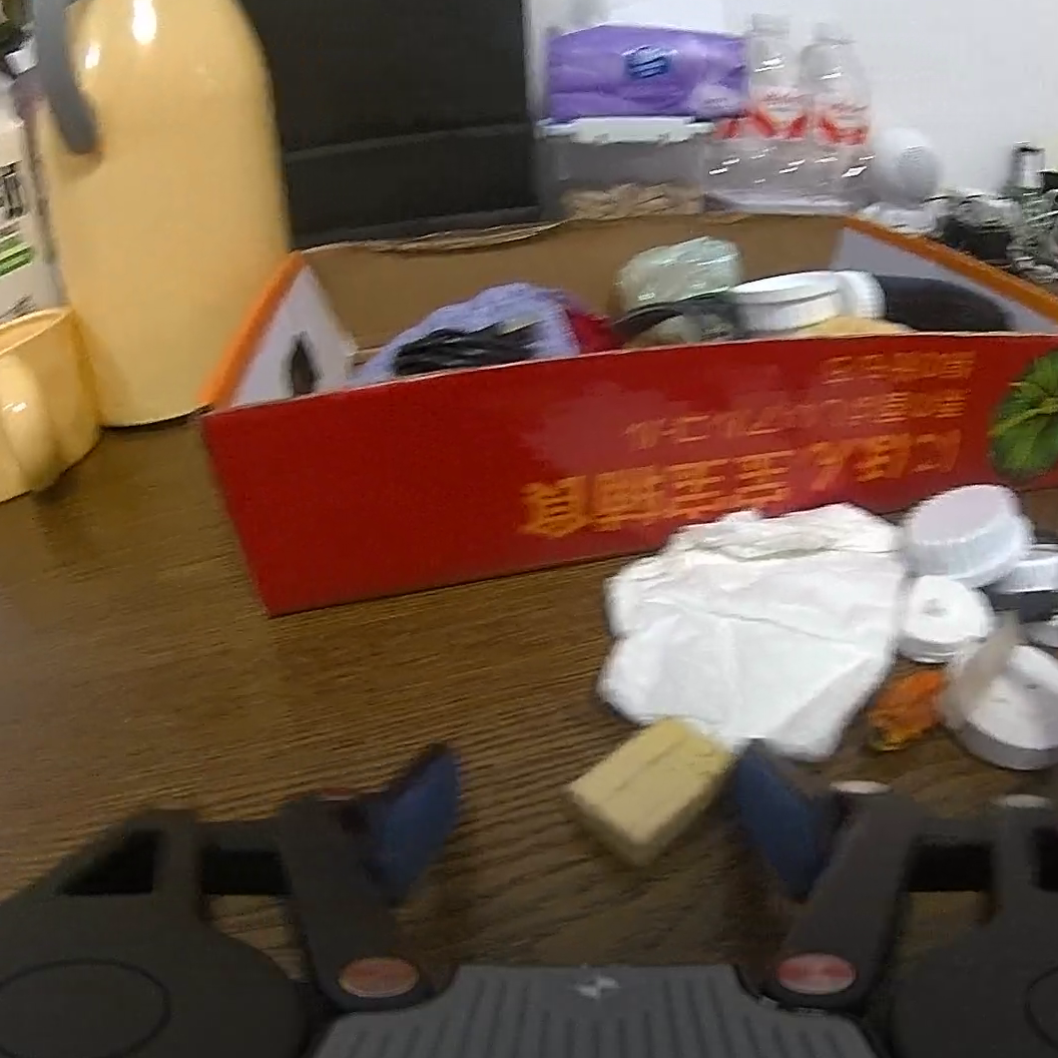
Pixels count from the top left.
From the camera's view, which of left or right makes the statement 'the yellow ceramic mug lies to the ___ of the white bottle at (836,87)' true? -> Left.
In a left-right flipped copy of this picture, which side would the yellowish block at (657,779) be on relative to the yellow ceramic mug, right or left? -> Left.
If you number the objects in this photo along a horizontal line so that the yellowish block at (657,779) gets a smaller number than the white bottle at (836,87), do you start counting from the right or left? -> Left.
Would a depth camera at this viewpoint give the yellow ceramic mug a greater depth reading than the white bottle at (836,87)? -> No.
